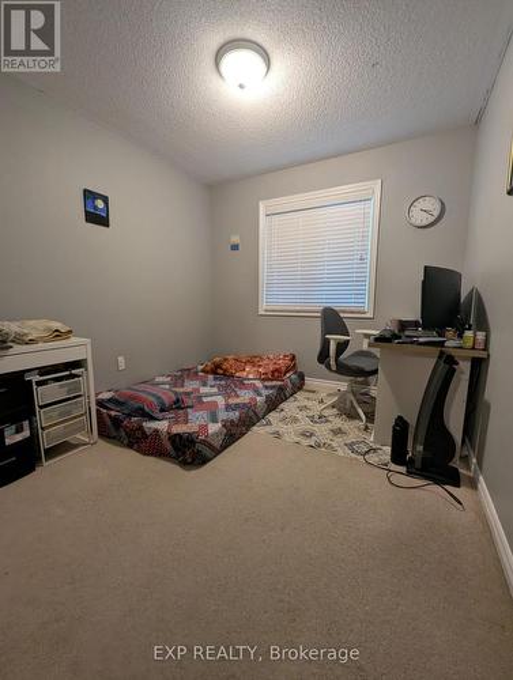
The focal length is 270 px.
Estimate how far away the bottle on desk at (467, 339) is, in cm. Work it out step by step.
Endpoints: (468, 329), (467, 349)
Actual size ~ 11.7 cm
Size in the image = sqrt((468 - 467)**2 + (349 - 329)**2) = 20 px
Distance from the camera = focal length * actual size / size in the image = 270 * 11.7 / 20 = 157.9 cm
